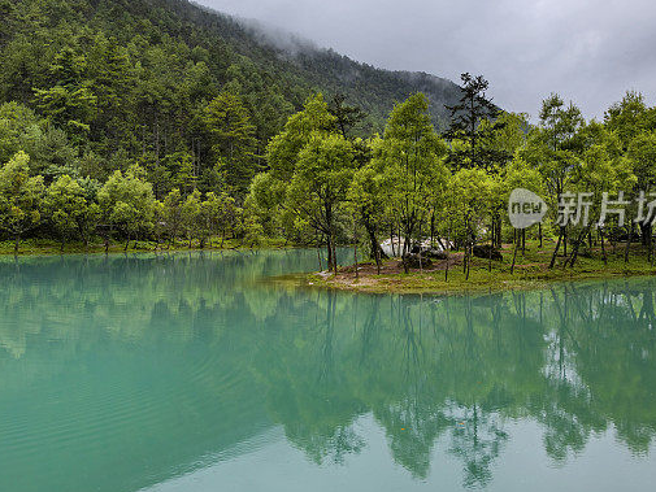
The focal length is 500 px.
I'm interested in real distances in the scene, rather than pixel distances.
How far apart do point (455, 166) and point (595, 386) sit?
33001 mm

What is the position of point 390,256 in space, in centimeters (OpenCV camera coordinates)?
(502, 77, 4268)

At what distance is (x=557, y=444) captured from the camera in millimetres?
10569

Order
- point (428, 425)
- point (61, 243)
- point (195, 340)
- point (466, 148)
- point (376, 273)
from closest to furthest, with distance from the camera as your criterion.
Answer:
point (428, 425)
point (195, 340)
point (376, 273)
point (466, 148)
point (61, 243)

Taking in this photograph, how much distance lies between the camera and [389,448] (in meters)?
9.90

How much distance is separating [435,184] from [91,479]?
27937 millimetres

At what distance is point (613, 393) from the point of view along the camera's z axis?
13.9m

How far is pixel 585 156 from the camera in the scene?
35638mm

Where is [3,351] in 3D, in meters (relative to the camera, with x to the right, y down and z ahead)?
(-10.18, 3.30, 15.13)

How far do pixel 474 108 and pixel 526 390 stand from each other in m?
37.3

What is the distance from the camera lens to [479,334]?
20.4 metres

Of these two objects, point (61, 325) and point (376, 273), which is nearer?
point (61, 325)

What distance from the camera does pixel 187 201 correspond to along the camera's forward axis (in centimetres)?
6510

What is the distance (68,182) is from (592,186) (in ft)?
170

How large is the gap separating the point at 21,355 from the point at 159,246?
53090 millimetres

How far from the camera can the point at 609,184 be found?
3543 cm

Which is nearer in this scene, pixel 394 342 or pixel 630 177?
pixel 394 342

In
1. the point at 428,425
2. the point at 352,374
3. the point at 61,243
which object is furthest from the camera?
the point at 61,243

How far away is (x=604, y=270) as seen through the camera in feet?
127

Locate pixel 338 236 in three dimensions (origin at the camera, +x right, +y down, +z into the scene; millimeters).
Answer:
(1086, -1194, 61089)

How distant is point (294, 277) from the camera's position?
1498 inches

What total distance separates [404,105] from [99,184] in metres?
43.3
